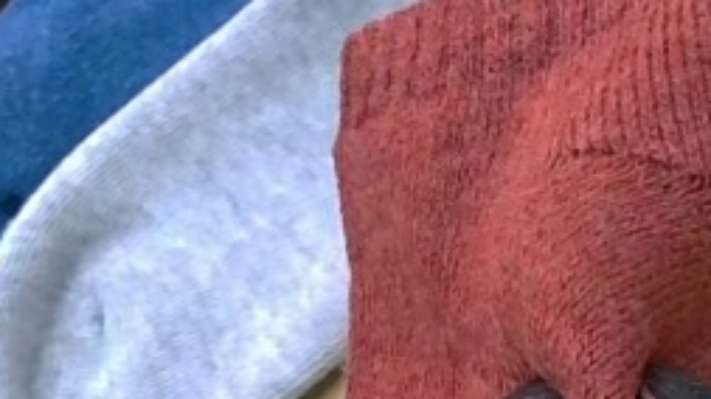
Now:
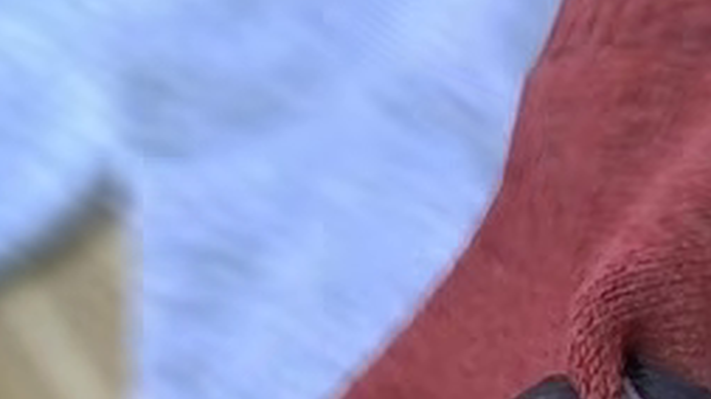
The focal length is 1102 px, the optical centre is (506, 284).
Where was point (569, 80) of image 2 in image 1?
moved
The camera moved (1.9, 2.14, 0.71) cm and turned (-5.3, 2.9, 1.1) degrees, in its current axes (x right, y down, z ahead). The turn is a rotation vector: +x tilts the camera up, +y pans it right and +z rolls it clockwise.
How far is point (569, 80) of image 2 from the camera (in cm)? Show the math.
In image 1: it moved, so can't triangulate
Depth by eye ≈ 13.4 cm
